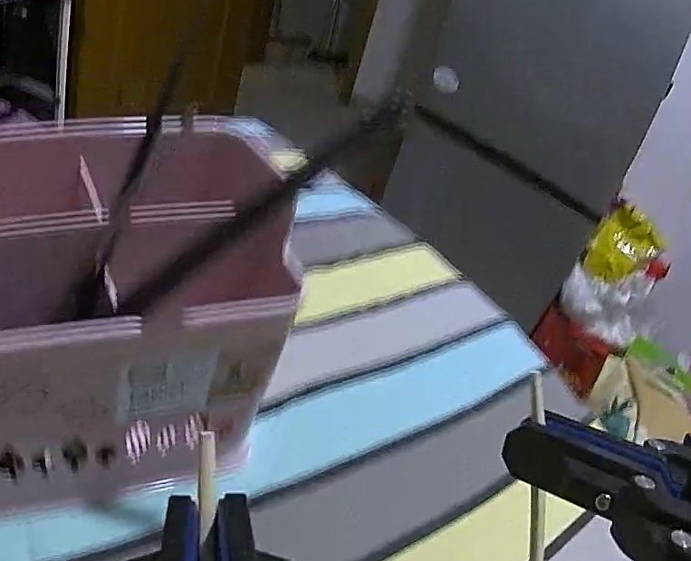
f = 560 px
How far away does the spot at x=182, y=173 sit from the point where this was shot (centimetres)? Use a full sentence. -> The spot at x=182, y=173 has a depth from the camera of 24.7 cm.
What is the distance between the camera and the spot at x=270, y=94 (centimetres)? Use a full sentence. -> Along the camera's viewing axis, the spot at x=270, y=94 is 293.6 cm out.
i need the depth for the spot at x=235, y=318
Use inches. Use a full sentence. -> The spot at x=235, y=318 is at a depth of 7.7 in.
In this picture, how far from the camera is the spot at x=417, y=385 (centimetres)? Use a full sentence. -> Measured from the camera, the spot at x=417, y=385 is 35.1 cm away.
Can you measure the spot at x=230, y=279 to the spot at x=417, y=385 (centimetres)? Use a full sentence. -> The distance separating the spot at x=230, y=279 and the spot at x=417, y=385 is roughly 16.2 cm.
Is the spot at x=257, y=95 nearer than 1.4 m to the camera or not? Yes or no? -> No.
